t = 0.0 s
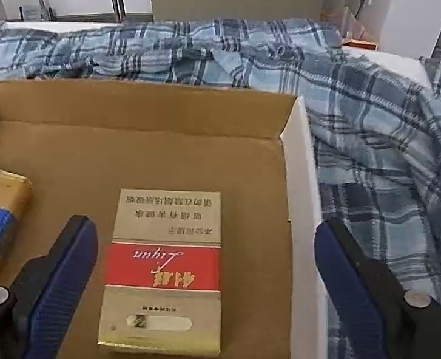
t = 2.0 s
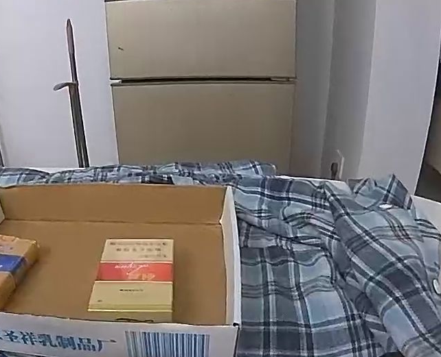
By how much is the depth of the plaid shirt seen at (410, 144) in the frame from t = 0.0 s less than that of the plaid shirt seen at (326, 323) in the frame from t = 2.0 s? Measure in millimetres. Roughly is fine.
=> 53
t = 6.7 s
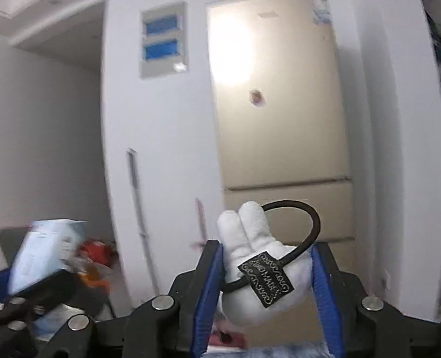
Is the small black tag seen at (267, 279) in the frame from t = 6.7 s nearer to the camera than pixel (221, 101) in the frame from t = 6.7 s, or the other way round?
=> small black tag seen at (267, 279) in the frame from t = 6.7 s
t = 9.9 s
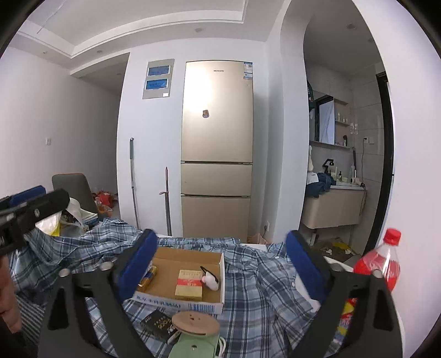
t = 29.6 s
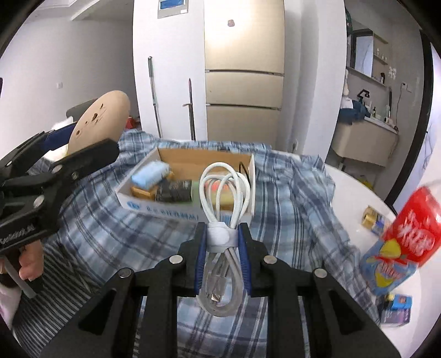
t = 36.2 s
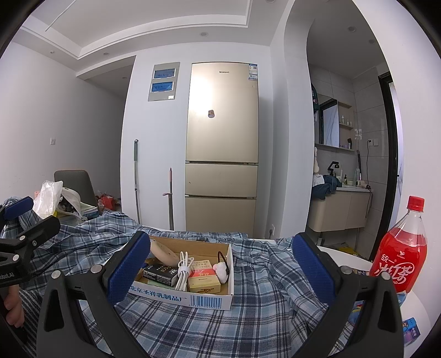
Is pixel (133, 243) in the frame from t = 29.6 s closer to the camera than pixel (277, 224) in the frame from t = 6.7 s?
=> Yes.
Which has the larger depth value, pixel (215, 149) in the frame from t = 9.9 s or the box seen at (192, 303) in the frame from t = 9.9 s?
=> pixel (215, 149) in the frame from t = 9.9 s
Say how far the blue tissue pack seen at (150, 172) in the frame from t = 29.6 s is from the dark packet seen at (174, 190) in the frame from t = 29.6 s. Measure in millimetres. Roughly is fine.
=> 64
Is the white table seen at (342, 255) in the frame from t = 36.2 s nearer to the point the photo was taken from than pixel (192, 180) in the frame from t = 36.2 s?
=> Yes.
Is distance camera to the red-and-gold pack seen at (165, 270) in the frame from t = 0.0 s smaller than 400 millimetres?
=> Yes.
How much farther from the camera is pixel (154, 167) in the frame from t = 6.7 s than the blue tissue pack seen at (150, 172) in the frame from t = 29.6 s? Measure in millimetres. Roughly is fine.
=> 1476
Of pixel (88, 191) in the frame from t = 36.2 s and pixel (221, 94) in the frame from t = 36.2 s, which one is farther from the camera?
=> pixel (221, 94) in the frame from t = 36.2 s
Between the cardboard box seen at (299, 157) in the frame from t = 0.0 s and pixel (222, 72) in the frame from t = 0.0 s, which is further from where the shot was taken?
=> pixel (222, 72) in the frame from t = 0.0 s
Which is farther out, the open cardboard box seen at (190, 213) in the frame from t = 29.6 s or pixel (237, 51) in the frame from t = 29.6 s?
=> pixel (237, 51) in the frame from t = 29.6 s
